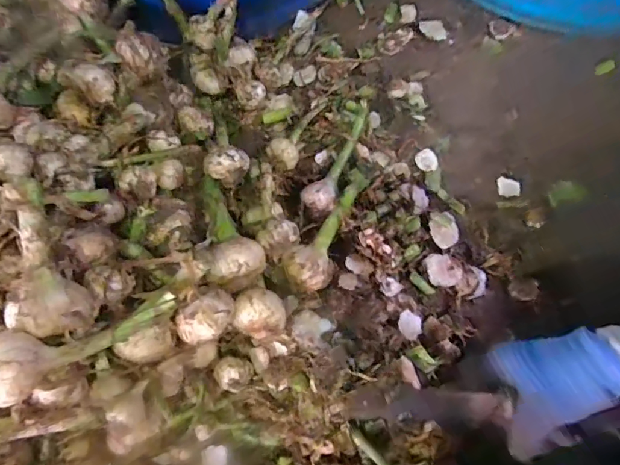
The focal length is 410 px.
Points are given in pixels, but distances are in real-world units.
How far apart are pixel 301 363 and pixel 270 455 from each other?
12.6 centimetres

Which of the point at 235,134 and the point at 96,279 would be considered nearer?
the point at 96,279

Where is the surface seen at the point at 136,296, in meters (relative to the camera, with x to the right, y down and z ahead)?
(-0.166, 0.062, 0.394)

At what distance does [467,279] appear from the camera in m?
0.519

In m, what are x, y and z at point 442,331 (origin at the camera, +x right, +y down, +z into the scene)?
(0.162, 0.121, 0.500)

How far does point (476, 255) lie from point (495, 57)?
295mm

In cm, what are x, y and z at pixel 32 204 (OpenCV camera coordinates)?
(-22.5, -2.3, 33.2)

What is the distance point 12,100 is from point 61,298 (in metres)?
0.306

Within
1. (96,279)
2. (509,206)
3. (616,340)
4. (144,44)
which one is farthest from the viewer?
(509,206)

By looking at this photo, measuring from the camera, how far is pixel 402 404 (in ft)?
1.520

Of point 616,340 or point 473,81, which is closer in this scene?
point 616,340

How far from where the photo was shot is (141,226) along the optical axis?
0.420m

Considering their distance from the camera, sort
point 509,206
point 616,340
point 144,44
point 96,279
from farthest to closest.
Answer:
1. point 509,206
2. point 144,44
3. point 96,279
4. point 616,340

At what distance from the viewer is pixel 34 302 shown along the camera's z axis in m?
0.318

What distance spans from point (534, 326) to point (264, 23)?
56.1 centimetres

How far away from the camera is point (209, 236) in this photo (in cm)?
45.8

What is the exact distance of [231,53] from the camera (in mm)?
545

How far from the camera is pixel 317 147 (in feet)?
1.755

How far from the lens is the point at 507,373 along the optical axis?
1.071 ft

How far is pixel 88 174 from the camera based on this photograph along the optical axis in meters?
0.417

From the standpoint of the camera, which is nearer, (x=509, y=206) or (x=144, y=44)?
(x=144, y=44)

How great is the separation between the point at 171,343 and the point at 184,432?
12.4 cm

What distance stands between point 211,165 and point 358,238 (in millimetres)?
200
